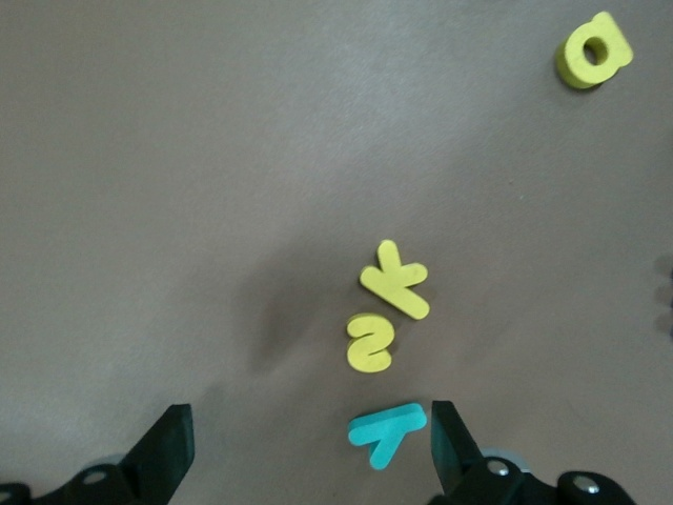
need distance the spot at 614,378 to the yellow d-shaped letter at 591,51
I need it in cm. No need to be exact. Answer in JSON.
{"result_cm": 15}
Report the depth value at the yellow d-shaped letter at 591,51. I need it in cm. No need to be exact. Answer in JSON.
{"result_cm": 17}
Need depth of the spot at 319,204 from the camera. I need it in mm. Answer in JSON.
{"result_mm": 175}
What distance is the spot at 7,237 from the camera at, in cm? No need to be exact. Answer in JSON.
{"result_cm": 17}
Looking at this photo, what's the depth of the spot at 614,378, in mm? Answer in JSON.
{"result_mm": 187}
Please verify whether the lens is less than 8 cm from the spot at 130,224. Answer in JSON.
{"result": false}
